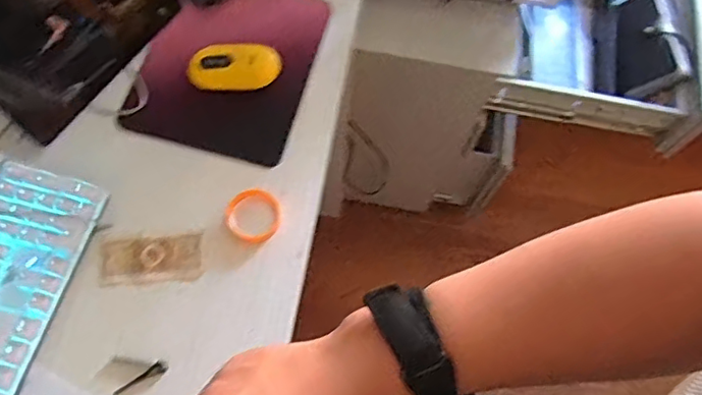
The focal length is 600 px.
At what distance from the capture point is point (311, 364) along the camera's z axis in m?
0.314

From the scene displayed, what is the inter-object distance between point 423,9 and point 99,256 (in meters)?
0.599

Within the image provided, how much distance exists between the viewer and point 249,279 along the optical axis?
0.615 m

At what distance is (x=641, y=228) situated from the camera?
29.9 centimetres

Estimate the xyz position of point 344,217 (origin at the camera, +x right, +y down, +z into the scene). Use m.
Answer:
(-0.015, 0.047, 1.402)

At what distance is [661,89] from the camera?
98.5 cm

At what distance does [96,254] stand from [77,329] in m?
0.077

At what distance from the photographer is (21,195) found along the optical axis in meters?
0.594

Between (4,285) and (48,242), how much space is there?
56 mm

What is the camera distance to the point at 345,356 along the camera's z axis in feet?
1.031

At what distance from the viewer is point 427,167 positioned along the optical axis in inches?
53.96

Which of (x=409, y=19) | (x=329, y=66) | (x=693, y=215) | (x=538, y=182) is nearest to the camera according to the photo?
(x=693, y=215)

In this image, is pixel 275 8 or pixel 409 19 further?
pixel 409 19

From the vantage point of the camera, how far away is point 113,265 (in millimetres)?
601

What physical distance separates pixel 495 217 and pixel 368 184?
32.3 cm

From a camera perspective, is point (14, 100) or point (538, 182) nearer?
point (14, 100)

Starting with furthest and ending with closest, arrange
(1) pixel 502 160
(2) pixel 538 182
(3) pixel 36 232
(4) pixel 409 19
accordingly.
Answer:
(2) pixel 538 182 > (1) pixel 502 160 > (4) pixel 409 19 > (3) pixel 36 232

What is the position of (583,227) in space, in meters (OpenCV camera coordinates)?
(0.122, 0.016, 0.318)

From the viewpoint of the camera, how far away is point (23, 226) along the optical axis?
1.921 feet

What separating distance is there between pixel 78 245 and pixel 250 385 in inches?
14.09

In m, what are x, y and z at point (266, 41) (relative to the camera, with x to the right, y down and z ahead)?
(-0.100, -0.184, 0.703)

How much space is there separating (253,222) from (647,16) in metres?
0.776

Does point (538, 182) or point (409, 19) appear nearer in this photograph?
point (409, 19)
